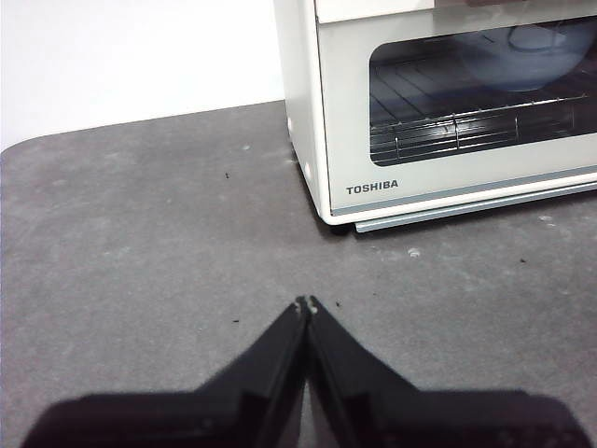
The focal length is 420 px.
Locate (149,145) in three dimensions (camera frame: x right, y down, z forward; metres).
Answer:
(-0.225, -0.115, 0.616)

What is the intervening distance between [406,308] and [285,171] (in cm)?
25.7

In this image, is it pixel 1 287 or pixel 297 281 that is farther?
pixel 1 287

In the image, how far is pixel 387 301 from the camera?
30.2 centimetres

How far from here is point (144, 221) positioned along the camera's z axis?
43.1 centimetres

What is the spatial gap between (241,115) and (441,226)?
432 millimetres

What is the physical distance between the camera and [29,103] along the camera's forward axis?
0.667 m

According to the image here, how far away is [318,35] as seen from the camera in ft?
0.872

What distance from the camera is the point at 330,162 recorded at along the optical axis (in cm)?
31.6

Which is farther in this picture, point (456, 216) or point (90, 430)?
point (456, 216)

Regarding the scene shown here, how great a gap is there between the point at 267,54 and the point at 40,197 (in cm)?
40.2

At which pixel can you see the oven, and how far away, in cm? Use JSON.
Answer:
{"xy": [373, 186], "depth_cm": 33.2}

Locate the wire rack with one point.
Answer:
[456,130]

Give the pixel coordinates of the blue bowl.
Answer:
(528, 57)

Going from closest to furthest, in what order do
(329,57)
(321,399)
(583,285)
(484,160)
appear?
(321,399) → (329,57) → (583,285) → (484,160)

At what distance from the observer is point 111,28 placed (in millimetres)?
635

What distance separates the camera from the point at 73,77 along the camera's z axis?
0.660 meters

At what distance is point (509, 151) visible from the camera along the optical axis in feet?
1.104

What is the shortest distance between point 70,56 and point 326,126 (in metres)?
0.538

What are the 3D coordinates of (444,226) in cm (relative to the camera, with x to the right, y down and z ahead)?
(12.2, 0.2, 37.2)
